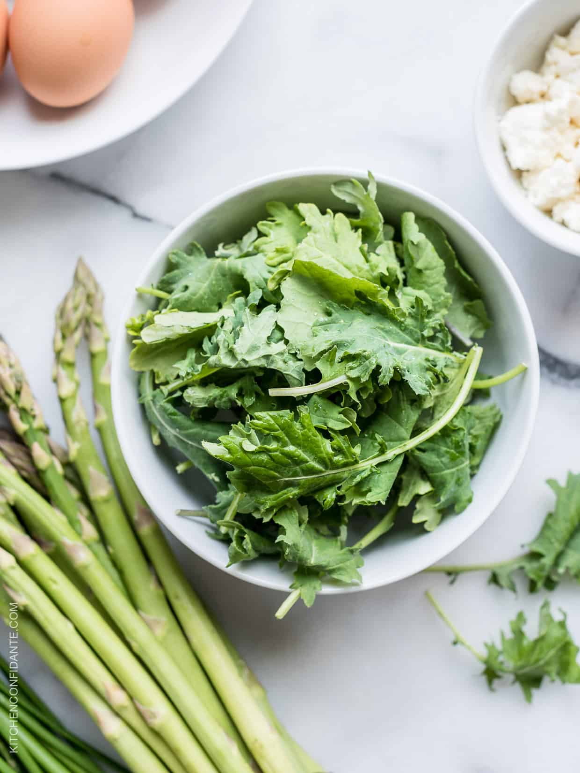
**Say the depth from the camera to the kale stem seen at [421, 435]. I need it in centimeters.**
36.3 cm

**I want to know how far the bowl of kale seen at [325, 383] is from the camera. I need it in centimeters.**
35.0 cm

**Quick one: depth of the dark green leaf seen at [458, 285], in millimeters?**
392 mm

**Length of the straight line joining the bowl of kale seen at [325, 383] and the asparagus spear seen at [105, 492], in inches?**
4.7 in

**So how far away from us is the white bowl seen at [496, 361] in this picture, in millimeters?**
401 mm

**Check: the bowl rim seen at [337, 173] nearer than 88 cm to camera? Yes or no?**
yes

